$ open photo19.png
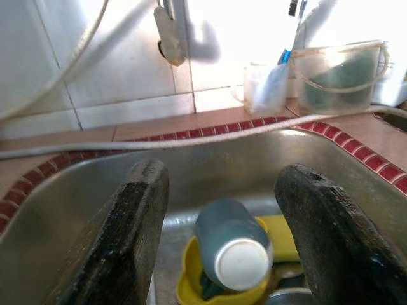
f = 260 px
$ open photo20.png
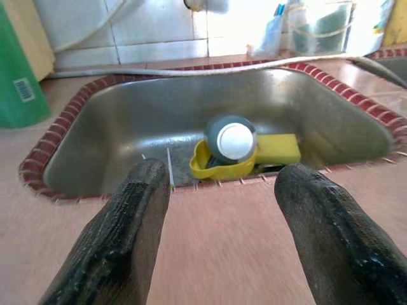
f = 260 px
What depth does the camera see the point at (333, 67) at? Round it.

44 cm.

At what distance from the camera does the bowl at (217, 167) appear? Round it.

39 cm.

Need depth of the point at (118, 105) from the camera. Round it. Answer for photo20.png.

46 cm.

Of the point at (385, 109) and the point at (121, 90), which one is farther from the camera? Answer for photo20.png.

The point at (121, 90).

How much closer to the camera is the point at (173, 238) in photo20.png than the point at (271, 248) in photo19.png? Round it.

9 cm.

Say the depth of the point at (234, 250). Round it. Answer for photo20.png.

16 cm.

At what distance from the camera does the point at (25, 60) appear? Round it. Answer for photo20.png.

30 cm.

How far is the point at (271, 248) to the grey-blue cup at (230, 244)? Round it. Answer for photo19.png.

5 cm.

